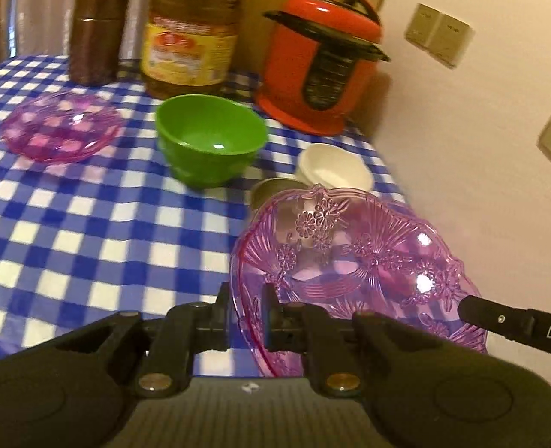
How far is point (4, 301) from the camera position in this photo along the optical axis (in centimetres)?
21.2

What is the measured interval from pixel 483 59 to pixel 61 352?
59.5 cm

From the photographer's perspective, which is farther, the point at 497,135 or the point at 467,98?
the point at 467,98

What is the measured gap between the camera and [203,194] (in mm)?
402

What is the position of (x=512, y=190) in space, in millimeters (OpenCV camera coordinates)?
(341, -43, 363)

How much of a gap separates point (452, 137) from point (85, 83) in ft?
2.23

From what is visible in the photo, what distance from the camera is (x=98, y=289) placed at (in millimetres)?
267

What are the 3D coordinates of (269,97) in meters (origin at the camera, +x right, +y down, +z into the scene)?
(-0.008, -0.251, 0.603)

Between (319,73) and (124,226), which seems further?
(319,73)

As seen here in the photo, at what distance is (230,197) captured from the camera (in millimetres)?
415

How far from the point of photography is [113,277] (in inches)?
11.09

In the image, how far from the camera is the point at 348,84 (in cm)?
52.8

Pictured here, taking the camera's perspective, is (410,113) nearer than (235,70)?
Yes

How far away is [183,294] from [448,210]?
16.96 inches

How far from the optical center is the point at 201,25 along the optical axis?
0.43 metres

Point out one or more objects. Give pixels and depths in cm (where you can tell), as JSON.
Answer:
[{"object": "green bowl", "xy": [211, 140], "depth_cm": 45.5}, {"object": "checked table", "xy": [43, 241], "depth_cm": 27.3}, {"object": "patterned pink plate", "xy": [365, 267]}]

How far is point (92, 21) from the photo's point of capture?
1.358ft

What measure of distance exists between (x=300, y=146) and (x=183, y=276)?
0.35 metres
